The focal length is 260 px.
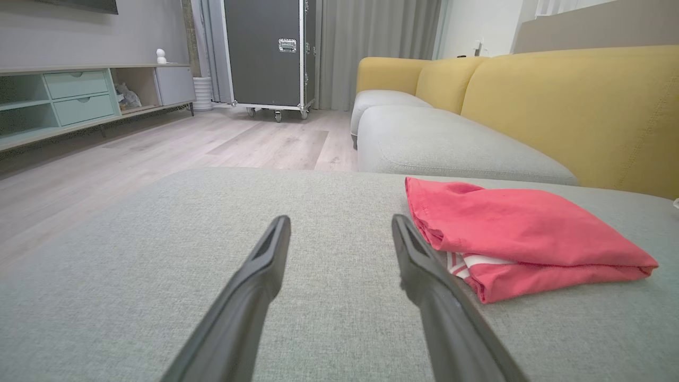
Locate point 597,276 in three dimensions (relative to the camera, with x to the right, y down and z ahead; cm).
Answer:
(23.5, 6.8, 22.5)

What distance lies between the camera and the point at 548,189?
446 mm

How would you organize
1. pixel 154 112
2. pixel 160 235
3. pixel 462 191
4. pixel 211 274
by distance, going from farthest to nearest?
pixel 154 112
pixel 462 191
pixel 160 235
pixel 211 274

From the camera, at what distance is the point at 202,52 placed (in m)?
3.000

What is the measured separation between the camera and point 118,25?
6.677 ft

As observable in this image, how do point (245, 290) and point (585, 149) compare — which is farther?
point (585, 149)

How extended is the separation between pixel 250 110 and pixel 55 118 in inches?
65.81

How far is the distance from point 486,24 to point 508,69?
3.775 ft

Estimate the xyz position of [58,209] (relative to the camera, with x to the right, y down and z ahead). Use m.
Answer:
(-1.137, 0.030, 0.991)

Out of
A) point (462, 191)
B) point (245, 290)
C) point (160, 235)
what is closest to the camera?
point (245, 290)

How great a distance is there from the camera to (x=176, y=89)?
2.370 m

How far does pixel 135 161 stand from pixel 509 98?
1973 millimetres

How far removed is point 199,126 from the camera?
231.2 cm

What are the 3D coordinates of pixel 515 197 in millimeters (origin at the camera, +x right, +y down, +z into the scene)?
(199, -5, 288)

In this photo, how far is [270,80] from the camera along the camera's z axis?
2444 mm

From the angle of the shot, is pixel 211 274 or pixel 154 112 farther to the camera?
pixel 154 112

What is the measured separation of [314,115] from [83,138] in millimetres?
2099

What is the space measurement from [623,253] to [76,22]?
9.566 ft

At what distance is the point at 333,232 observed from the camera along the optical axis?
0.286m

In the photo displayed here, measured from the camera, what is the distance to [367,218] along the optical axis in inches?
12.35

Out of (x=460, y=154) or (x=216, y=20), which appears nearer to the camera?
(x=460, y=154)

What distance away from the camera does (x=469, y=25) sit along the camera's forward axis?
2228 mm

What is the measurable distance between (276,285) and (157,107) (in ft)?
9.026
